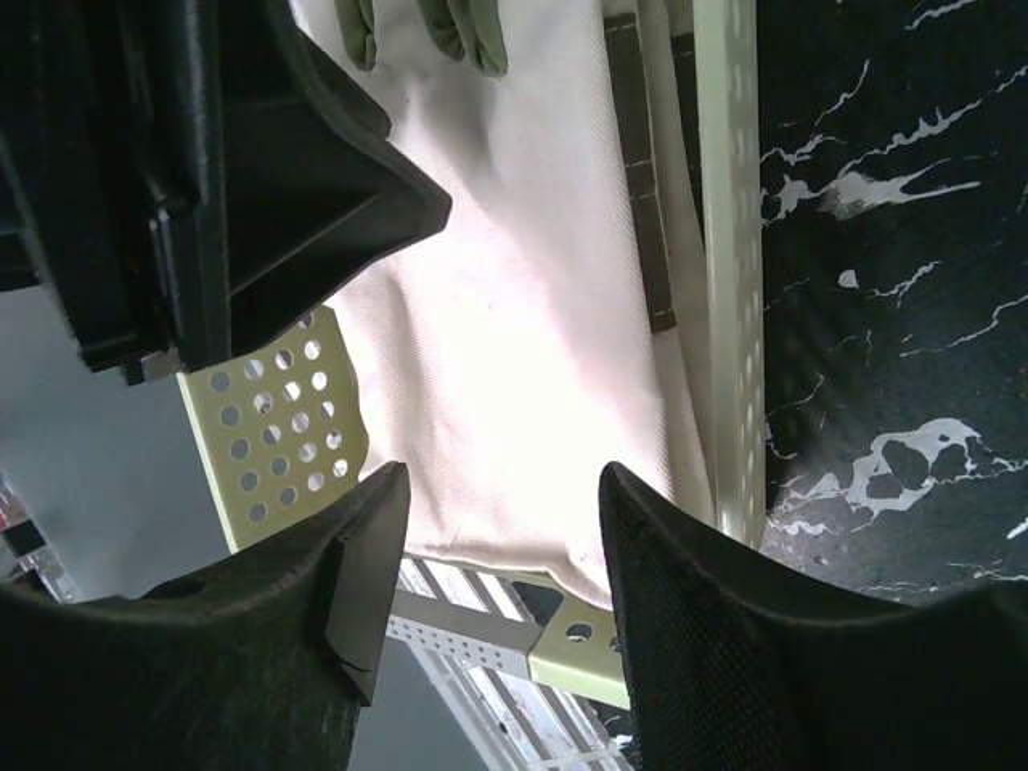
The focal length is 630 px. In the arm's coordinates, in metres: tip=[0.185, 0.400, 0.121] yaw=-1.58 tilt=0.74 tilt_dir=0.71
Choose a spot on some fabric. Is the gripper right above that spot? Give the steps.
Fabric: pixel (501, 344)
Going straight down, the gripper lands at: (578, 422)
Offset right in the picture ≈ -0.033 m
Offset up in the picture ≈ 0.016 m
Picture right, in the arm's axes = (cos(yaw), sin(yaw)) = (cos(-1.58), sin(-1.58)) = (-0.009, -1.000)
Picture up, in the arm's axes = (-sin(yaw), cos(yaw)) = (1.000, -0.009)
Move = offset right · picture right + offset up · picture up = -0.033 · (-0.009, -1.000) + 0.016 · (1.000, -0.009) = (0.016, 0.033) m
Target = tip + move = (0.185, 0.400) + (0.016, 0.033) = (0.201, 0.433) m
Distance to move = √(0.016² + 0.033²) = 0.037 m
Lined up (within 0.02 m)? 0.037 ≥ 0.02, so no
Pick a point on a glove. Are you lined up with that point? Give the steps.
Glove: pixel (461, 24)
Going straight down, the gripper lands at: (578, 422)
Offset right in the picture ≈ -0.031 m
Offset up in the picture ≈ 0.103 m
Picture right, in the arm's axes = (cos(yaw), sin(yaw)) = (cos(-1.58), sin(-1.58)) = (-0.009, -1.000)
Picture up, in the arm's axes = (-sin(yaw), cos(yaw)) = (1.000, -0.009)
Move = offset right · picture right + offset up · picture up = -0.031 · (-0.009, -1.000) + 0.103 · (1.000, -0.009) = (0.103, 0.030) m
Target = tip + move = (0.185, 0.400) + (0.103, 0.030) = (0.288, 0.430) m
Distance to move = √(0.103² + 0.030²) = 0.107 m
Lined up (within 0.02 m)? 0.107 ≥ 0.02, so no
